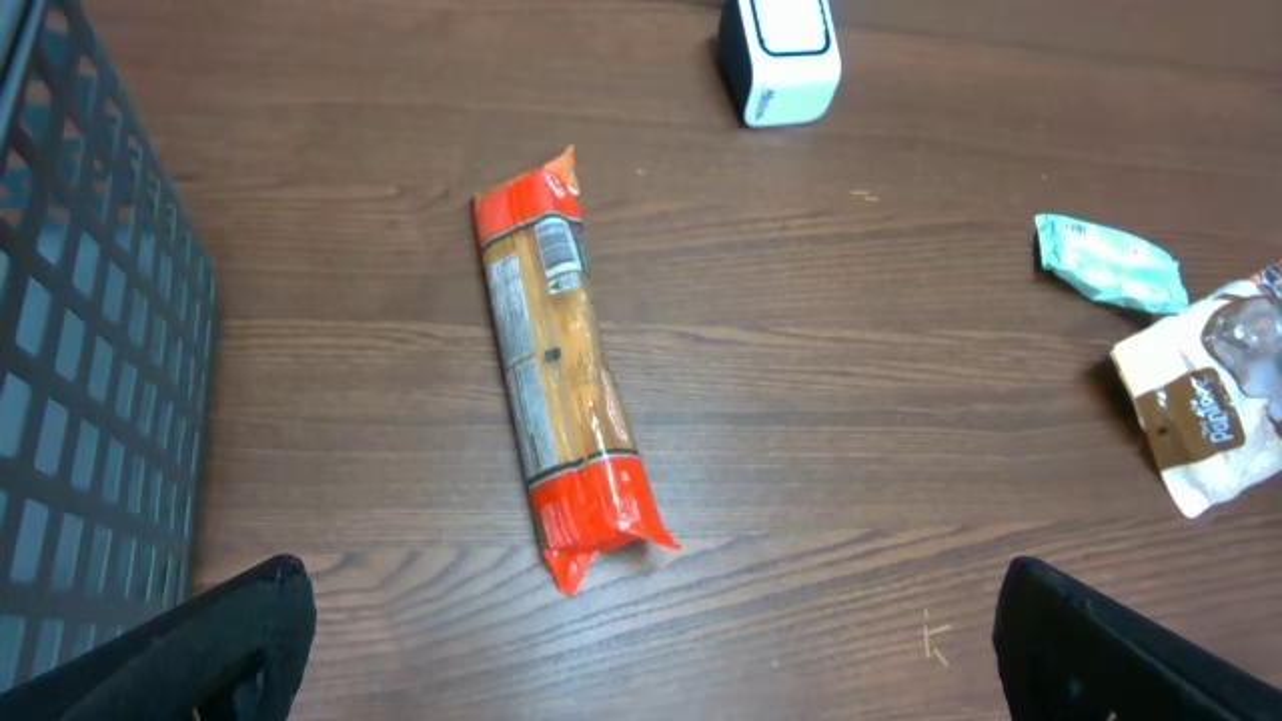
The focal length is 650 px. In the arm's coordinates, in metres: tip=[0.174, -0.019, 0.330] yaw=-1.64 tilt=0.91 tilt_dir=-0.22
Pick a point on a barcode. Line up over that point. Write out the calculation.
Barcode: pixel (553, 233)
Going straight down, the gripper lands at: (530, 646)
Error right in the picture ≈ -0.009 m (measured in the arm's xy plane; from this camera angle, the point appears right of the landing spot)
Error up in the picture ≈ 0.264 m
Picture right, in the arm's axes = (cos(yaw), sin(yaw)) = (cos(-1.64), sin(-1.64)) = (-0.069, -0.998)
Picture up, in the arm's axes = (-sin(yaw), cos(yaw)) = (0.998, -0.069)
Move = error right * picture right + error up * picture up = -0.009 * (-0.069, -0.998) + 0.264 * (0.998, -0.069) = (0.264, -0.009) m
Goal = tip + move = (0.174, -0.019) + (0.264, -0.009) = (0.438, -0.028) m
Length of the move = sqrt(0.264^2 + (-0.009)^2) = 0.264 m
Lined up to begin with (within 0.02 m)? 0.264 >= 0.02, so no
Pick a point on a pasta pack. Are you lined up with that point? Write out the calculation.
Pasta pack: pixel (593, 507)
Going straight down, the gripper lands at: (530, 646)
Error right in the picture ≈ 0.029 m
Error up in the picture ≈ 0.076 m
Picture right, in the arm's axes = (cos(yaw), sin(yaw)) = (cos(-1.64), sin(-1.64)) = (-0.069, -0.998)
Picture up, in the arm's axes = (-sin(yaw), cos(yaw)) = (0.998, -0.069)
Move = error right * picture right + error up * picture up = 0.029 * (-0.069, -0.998) + 0.076 * (0.998, -0.069) = (0.074, -0.034) m
Goal = tip + move = (0.174, -0.019) + (0.074, -0.034) = (0.248, -0.053) m
Length of the move = sqrt(0.074^2 + (-0.034)^2) = 0.081 m
Lined up (within 0.02 m)? 0.081 >= 0.02, so no
